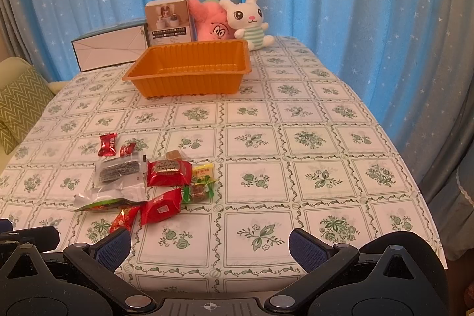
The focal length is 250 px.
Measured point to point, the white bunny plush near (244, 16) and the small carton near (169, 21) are 229 millimeters apart.
